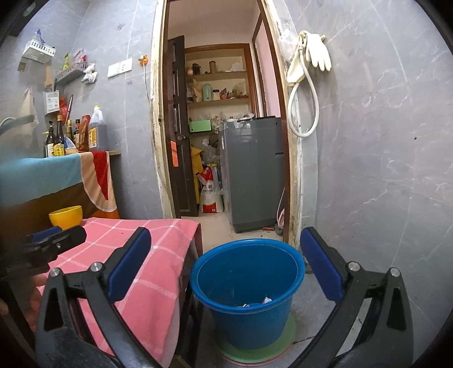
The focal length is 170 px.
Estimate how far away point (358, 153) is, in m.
0.503
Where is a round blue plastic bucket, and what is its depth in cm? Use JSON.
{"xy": [241, 272], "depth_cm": 48.8}
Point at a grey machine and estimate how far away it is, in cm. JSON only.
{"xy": [250, 145], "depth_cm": 120.1}
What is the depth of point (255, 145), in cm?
120.4
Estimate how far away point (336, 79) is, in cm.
52.8
